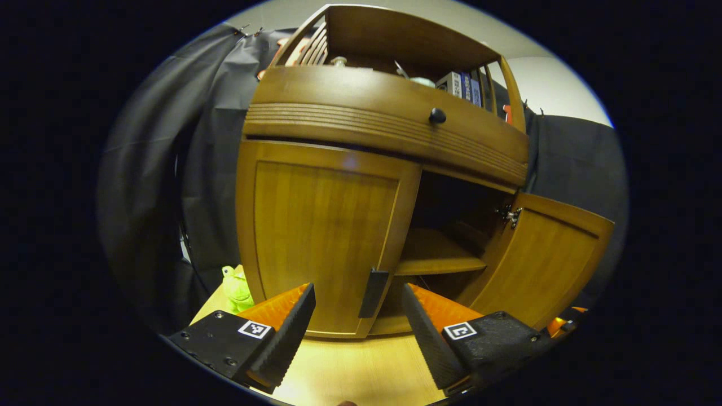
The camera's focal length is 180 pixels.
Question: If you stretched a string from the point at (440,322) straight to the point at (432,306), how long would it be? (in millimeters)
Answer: About 24 millimeters.

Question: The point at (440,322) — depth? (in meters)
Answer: About 0.079 meters.

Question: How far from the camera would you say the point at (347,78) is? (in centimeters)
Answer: About 19.4 centimeters.

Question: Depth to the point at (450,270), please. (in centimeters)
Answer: About 35.4 centimeters.

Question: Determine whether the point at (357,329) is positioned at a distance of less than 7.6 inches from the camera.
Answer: No.

